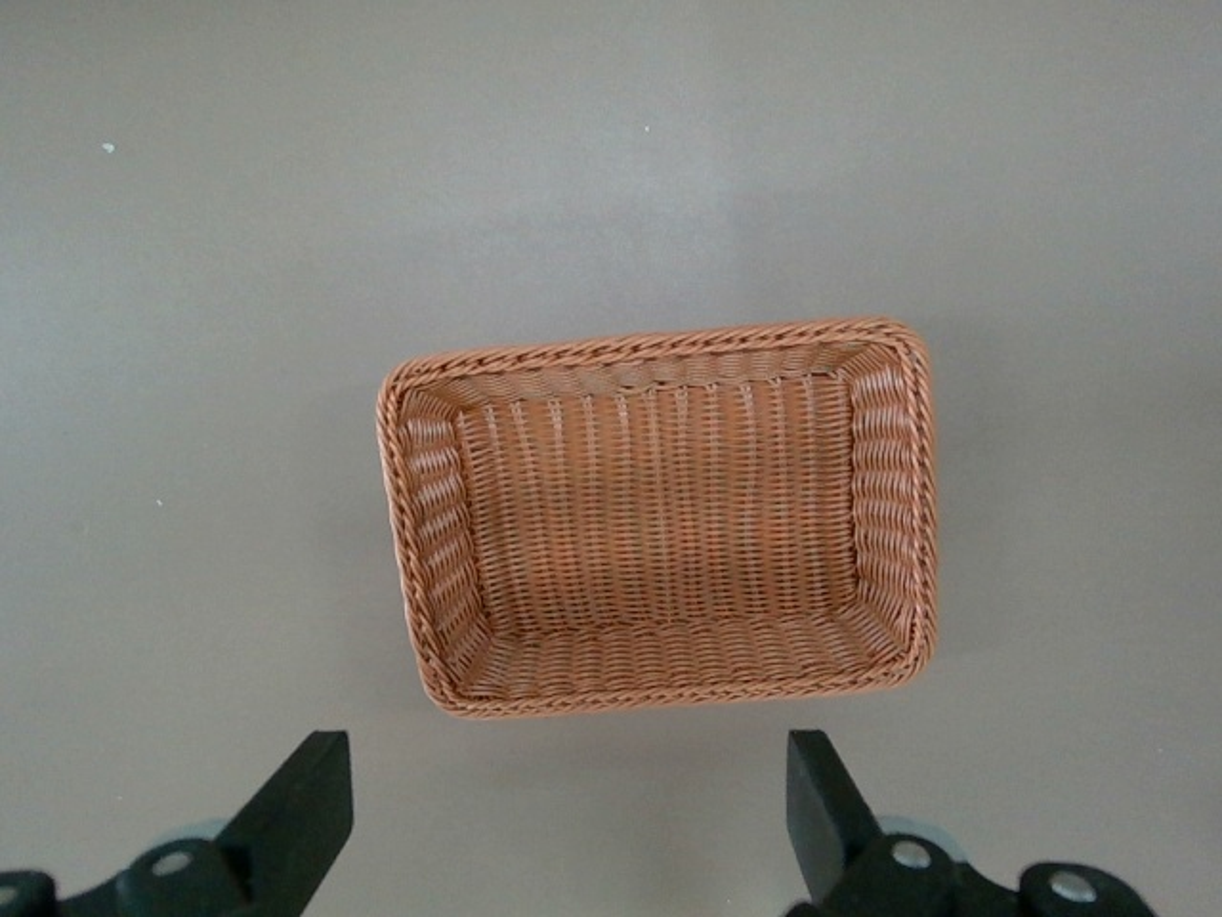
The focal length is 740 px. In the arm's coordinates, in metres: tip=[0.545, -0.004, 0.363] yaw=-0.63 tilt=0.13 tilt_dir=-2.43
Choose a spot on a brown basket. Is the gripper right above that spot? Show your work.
Brown basket: at (642, 520)
Where the gripper would land: (617, 444)
Offset right in the image ≈ 0.016 m
Offset up in the image ≈ -0.055 m
Image right, in the arm's axes = (cos(yaw), sin(yaw)) = (cos(-0.63), sin(-0.63)) = (0.808, -0.589)
Image up, in the arm's axes = (-sin(yaw), cos(yaw)) = (0.589, 0.808)
Move = offset right × image right + offset up × image up = 0.016 × (0.808, -0.589) + (-0.055) × (0.589, 0.808) = (-0.019, -0.054) m
New position = tip + move = (0.545, -0.004) + (-0.019, -0.054) = (0.526, -0.058) m
Distance to move = √((-0.019)² + (-0.054)²) = 0.057 m
Lined up (within 0.02 m)? 0.057 ≥ 0.02, so no
